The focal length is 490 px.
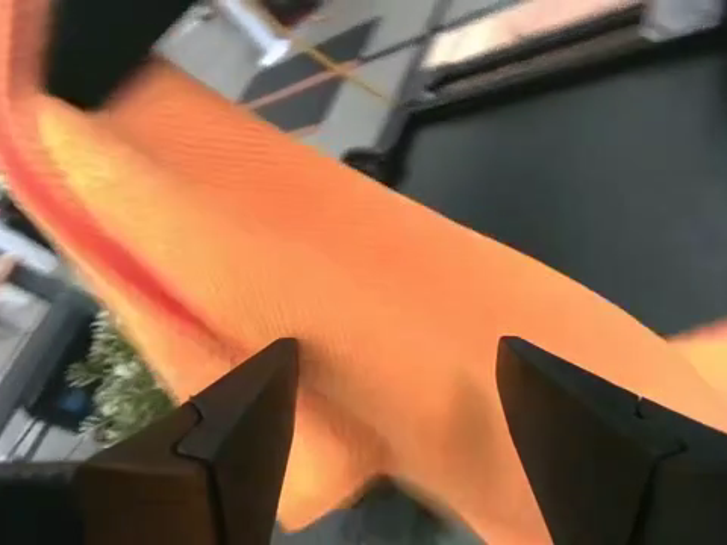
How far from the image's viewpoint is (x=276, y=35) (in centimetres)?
413.5

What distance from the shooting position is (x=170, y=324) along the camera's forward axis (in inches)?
4.67

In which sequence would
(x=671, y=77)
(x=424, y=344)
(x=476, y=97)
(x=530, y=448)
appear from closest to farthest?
(x=530, y=448), (x=424, y=344), (x=671, y=77), (x=476, y=97)

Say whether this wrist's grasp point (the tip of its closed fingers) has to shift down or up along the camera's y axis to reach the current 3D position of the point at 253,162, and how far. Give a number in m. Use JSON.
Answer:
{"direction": "up", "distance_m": 0.046}

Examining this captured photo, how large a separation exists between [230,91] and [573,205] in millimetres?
4355

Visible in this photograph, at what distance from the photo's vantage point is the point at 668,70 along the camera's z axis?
0.446 meters

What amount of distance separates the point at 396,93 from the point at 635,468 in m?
2.676

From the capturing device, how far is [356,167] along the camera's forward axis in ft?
2.124

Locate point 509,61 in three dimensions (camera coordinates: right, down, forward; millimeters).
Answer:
(172, -249, 581)

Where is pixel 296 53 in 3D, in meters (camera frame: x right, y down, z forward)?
(-0.530, -1.713, 3.827)

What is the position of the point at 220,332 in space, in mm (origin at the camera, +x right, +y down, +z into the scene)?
(-34, 14, 116)

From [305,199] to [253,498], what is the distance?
70 millimetres

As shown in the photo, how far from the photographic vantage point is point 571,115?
49.2cm

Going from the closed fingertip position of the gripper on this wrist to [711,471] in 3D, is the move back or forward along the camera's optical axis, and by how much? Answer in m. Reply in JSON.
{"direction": "back", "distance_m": 0.058}

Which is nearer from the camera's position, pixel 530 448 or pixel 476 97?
pixel 530 448

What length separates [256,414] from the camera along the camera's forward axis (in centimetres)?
7.4

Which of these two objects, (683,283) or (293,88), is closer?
(683,283)

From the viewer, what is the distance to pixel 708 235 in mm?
347

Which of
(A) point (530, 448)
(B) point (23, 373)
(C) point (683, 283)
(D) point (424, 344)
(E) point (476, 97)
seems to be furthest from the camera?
(B) point (23, 373)

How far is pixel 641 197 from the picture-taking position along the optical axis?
0.395 meters

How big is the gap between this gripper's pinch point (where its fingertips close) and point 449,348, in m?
0.020

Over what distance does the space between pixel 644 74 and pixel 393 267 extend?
1.511 ft

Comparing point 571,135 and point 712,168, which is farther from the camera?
point 571,135

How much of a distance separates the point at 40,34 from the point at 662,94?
485 mm

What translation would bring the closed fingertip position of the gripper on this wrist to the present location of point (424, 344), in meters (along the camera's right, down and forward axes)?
(0.007, -0.002, 0.013)

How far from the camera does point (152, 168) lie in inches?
4.41

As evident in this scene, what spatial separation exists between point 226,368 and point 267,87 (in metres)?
4.064
